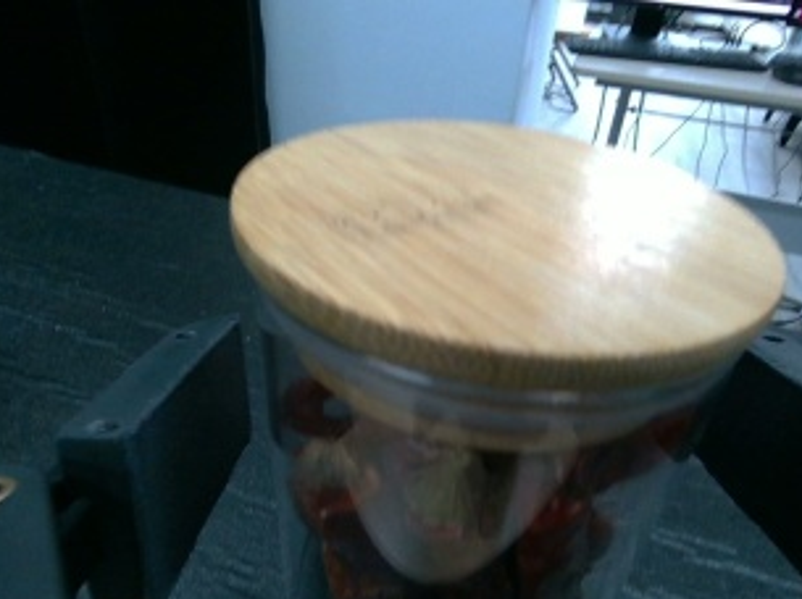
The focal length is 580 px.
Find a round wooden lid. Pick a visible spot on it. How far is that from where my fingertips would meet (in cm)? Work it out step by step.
Where the fingertips would meet: pixel (463, 350), depth ≈ 11.2 cm
Round wooden lid: pixel (516, 258), depth ≈ 5.4 cm
Ahead = object depth - fingertip depth = 5.4 - 11.2 = -5.8 cm
Right of the fingertips ≈ 0.0 cm
Down from the fingertips ≈ -1.2 cm
Straight-line distance = sqrt(ahead^2 + right^2 + down^2) = sqrt((-5.8)^2 + 0.0^2 + (-1.2)^2) = 5.9 cm
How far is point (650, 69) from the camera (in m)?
1.222
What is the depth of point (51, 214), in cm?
21.5
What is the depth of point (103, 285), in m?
0.180
